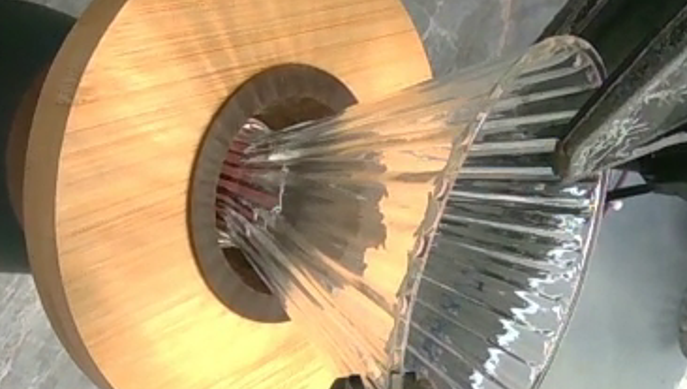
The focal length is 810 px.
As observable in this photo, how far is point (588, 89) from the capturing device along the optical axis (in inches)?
7.03

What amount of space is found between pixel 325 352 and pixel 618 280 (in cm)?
59.7

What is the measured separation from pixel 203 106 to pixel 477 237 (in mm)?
68

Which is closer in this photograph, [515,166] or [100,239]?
[100,239]

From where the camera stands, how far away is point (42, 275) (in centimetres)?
15.9

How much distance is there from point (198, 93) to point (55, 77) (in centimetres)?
2.7

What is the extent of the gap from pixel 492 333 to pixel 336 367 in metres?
0.040

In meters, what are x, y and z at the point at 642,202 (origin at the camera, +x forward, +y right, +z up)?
(0.731, 0.274, -0.007)

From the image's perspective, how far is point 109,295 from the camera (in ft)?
0.525

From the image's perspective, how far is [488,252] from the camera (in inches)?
7.41

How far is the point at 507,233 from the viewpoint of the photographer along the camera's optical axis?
7.37 inches

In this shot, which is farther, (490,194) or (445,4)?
(445,4)

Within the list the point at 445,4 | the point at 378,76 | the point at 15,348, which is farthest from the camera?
the point at 445,4

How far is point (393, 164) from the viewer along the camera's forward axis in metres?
0.154

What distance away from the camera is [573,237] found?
18.7cm

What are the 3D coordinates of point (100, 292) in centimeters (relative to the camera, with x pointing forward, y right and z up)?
(15.9, -4.7, -1.9)

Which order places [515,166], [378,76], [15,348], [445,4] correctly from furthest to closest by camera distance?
[445,4]
[15,348]
[378,76]
[515,166]

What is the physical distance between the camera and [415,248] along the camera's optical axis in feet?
0.469

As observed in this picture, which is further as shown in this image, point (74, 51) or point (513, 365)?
point (513, 365)

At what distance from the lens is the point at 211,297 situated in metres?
0.178

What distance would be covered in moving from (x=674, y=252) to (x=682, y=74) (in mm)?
713

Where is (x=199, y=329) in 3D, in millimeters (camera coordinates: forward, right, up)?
(178, -31, -30)

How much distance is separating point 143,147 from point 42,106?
0.76 inches
